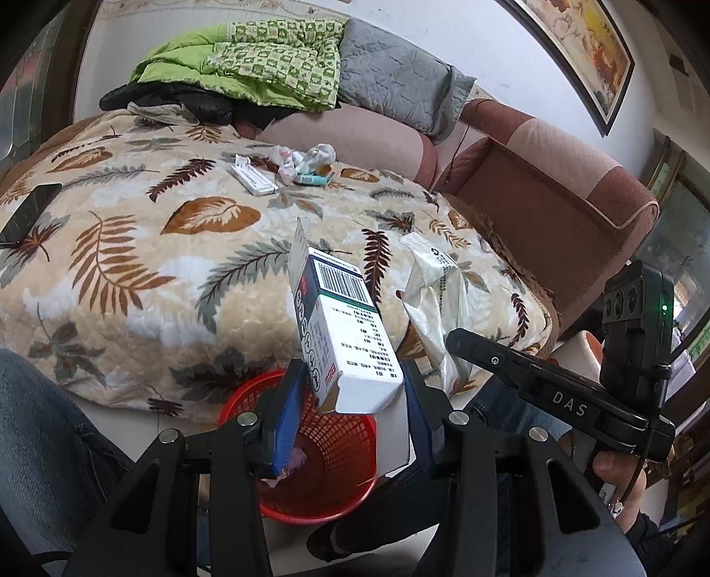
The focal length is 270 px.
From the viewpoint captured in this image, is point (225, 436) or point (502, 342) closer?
point (225, 436)

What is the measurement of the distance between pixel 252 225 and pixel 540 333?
68.8 centimetres

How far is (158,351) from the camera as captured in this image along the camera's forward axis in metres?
0.25

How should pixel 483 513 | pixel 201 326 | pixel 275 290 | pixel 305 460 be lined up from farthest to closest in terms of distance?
pixel 305 460
pixel 275 290
pixel 201 326
pixel 483 513

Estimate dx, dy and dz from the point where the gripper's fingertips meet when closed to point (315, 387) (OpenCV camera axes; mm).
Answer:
(-16, 4, -21)

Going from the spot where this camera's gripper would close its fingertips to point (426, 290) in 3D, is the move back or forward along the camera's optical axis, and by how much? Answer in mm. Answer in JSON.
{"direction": "forward", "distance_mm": 48}

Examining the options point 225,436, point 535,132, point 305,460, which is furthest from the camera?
point 535,132

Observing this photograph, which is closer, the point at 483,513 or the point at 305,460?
the point at 483,513

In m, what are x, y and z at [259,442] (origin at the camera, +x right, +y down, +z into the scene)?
(-0.029, 0.045, 0.071)

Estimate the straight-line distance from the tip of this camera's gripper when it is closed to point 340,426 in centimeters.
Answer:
30.5

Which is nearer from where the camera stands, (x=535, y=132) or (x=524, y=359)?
(x=524, y=359)

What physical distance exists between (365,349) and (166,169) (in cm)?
53.0

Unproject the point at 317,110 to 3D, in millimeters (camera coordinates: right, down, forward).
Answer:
(-121, -612, 748)

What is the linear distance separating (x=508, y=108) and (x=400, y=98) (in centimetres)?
50.6

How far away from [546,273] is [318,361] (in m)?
0.87

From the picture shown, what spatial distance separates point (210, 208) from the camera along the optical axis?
362 millimetres

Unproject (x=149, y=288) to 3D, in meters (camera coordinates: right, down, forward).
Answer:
(-0.225, -0.008, 0.240)

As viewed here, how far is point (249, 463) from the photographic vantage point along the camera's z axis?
0.205 feet

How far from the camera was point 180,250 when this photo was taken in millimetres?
283

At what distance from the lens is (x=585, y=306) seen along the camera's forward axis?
0.64 m

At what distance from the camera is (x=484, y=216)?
3.035 ft

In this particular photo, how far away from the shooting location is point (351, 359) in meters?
0.10

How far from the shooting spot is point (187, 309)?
257 millimetres

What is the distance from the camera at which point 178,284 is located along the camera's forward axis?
0.850 ft

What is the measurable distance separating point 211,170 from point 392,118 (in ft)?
2.64

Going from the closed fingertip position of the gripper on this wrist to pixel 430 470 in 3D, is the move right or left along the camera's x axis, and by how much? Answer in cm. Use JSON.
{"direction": "right", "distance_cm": 2.3}
